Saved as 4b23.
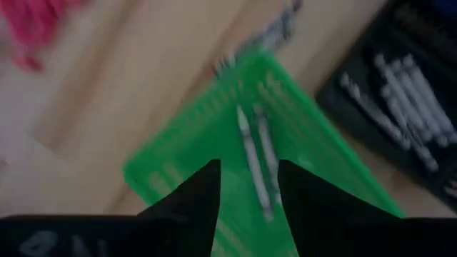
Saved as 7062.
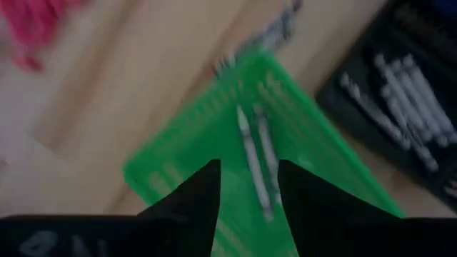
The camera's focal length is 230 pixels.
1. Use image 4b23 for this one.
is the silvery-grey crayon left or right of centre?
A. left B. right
B.
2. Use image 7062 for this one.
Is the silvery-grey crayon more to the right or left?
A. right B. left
A.
